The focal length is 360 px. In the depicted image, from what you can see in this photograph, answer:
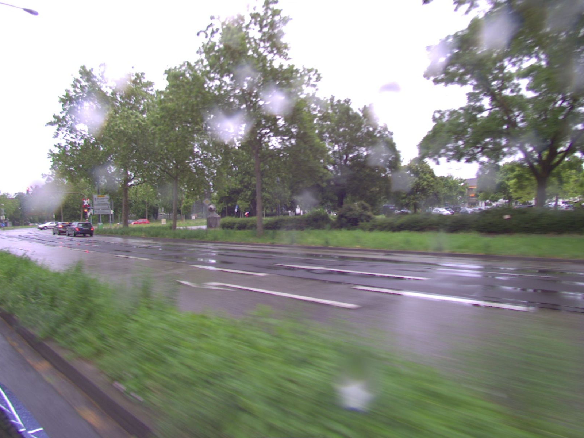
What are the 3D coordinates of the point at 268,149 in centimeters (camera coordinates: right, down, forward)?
(-178, -526, 2831)

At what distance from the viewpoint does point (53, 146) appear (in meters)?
36.4

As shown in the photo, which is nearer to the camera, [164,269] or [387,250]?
[164,269]

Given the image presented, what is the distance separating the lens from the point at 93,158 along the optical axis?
1458 inches

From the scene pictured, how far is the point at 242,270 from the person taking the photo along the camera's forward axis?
10.5m

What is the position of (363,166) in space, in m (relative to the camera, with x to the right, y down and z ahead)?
(6.20, -4.40, 31.27)

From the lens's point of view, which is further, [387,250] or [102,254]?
[102,254]

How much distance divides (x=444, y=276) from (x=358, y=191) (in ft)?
72.2

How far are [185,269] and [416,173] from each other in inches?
2064

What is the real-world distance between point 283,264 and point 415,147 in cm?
1470

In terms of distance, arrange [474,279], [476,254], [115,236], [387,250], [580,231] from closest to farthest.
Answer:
1. [474,279]
2. [476,254]
3. [387,250]
4. [580,231]
5. [115,236]

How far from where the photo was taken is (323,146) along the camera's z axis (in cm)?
2038

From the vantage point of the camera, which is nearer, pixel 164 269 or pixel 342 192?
pixel 164 269

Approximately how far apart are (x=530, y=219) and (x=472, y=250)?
30.7ft

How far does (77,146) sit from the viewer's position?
3759cm

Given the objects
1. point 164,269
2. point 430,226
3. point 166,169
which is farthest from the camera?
point 166,169

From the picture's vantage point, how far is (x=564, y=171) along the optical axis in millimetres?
27610

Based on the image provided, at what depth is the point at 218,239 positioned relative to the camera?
78.9 ft

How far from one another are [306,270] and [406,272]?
8.76 feet

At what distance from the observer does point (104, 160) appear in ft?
113

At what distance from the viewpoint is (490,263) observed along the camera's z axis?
12570 millimetres

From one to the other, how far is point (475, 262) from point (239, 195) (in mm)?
47310

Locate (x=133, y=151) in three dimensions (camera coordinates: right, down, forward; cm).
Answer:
(-1287, -531, 2960)
